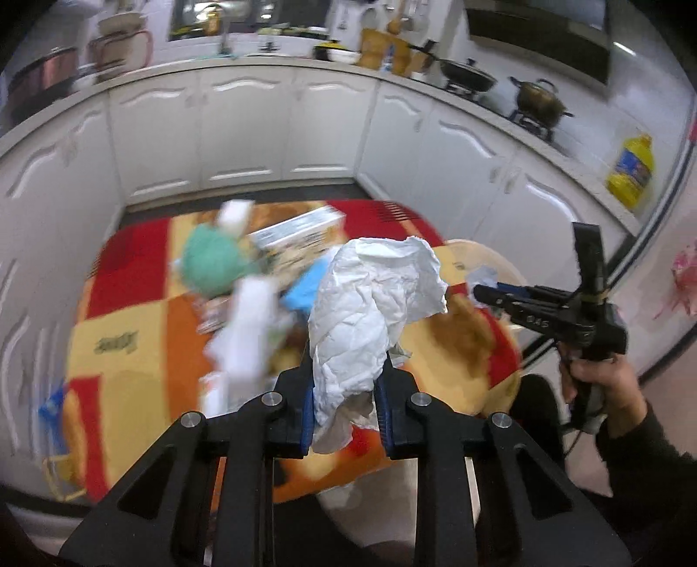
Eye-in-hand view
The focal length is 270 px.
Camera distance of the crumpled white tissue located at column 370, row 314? Somewhere near 0.095 m.
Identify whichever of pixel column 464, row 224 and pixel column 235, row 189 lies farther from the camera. I'd go with pixel column 235, row 189.
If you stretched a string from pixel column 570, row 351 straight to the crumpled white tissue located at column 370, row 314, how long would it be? Close to 0.217 m.
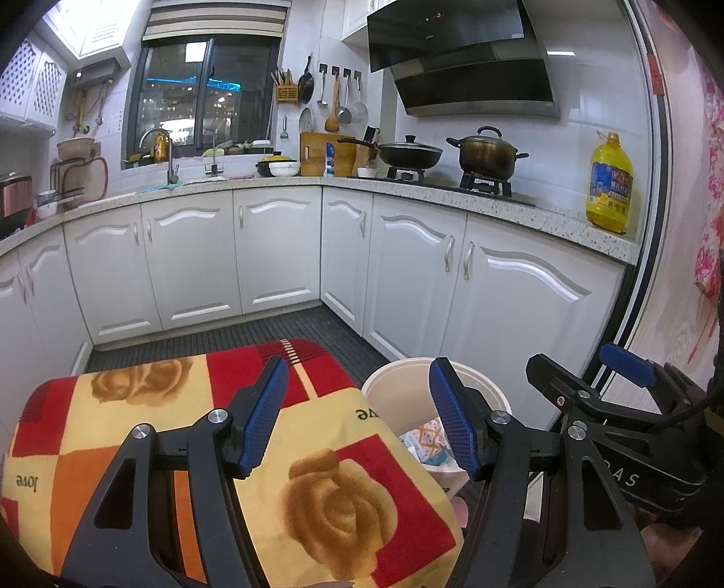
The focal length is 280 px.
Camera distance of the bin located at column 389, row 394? Somewhere near 0.516 m.
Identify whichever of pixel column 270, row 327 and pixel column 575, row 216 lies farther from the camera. I'd go with pixel column 270, row 327.
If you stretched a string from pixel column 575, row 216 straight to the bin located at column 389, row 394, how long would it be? Close to 0.981 m.
